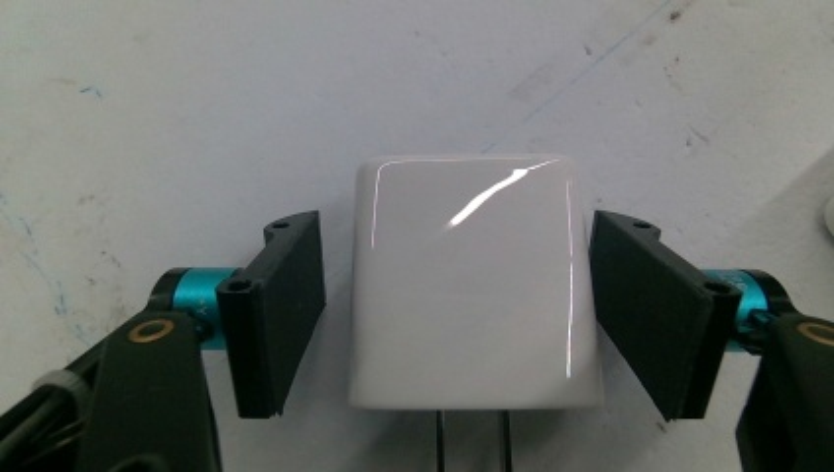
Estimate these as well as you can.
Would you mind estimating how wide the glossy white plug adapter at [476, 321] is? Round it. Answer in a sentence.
The width of the glossy white plug adapter at [476, 321] is 4 cm.
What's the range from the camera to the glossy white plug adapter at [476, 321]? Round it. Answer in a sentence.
From where the picture was taken, the glossy white plug adapter at [476, 321] is about 7 cm away.
